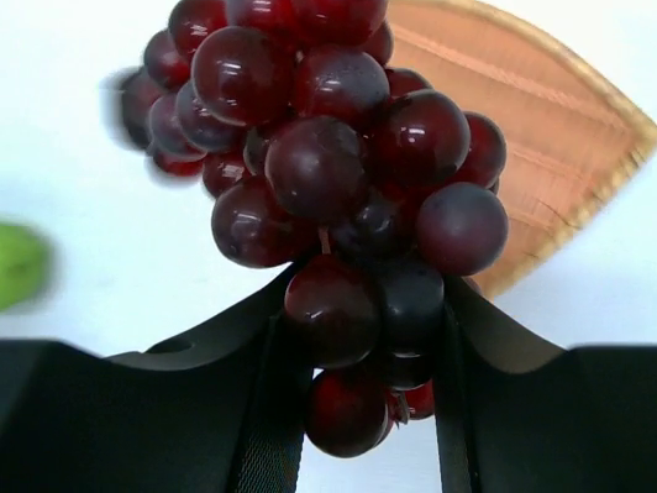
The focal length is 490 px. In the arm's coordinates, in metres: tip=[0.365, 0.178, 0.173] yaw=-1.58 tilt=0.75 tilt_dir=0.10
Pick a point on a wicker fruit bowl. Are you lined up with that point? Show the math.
Wicker fruit bowl: at (577, 135)
Where the gripper would land if lowered straight down: (375, 257)
Offset right in the picture ≈ 0.093 m
Offset up in the picture ≈ 0.038 m
Picture right, in the arm's axes = (cos(yaw), sin(yaw)) = (cos(-1.58), sin(-1.58)) = (-0.009, -1.000)
Picture up, in the arm's axes = (-sin(yaw), cos(yaw)) = (1.000, -0.009)
Move = offset right · picture right + offset up · picture up = 0.093 · (-0.009, -1.000) + 0.038 · (1.000, -0.009) = (0.037, -0.093) m
Target = tip + move = (0.365, 0.178) + (0.037, -0.093) = (0.402, 0.085) m
Distance to move = √(0.037² + (-0.093)²) = 0.100 m
Lined up (within 0.02 m)? 0.100 ≥ 0.02, so no
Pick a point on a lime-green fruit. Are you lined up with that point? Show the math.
Lime-green fruit: at (26, 255)
Where the gripper would land if lowered straight down: (375, 257)
Offset right in the picture ≈ -0.268 m
Offset up in the picture ≈ -0.045 m
Picture right, in the arm's axes = (cos(yaw), sin(yaw)) = (cos(-1.58), sin(-1.58)) = (-0.009, -1.000)
Picture up, in the arm's axes = (-sin(yaw), cos(yaw)) = (1.000, -0.009)
Move = offset right · picture right + offset up · picture up = -0.268 · (-0.009, -1.000) + (-0.045) · (1.000, -0.009) = (-0.043, 0.268) m
Target = tip + move = (0.365, 0.178) + (-0.043, 0.268) = (0.322, 0.446) m
Distance to move = √((-0.043)² + 0.268²) = 0.271 m
Lined up (within 0.02 m)? 0.271 ≥ 0.02, so no
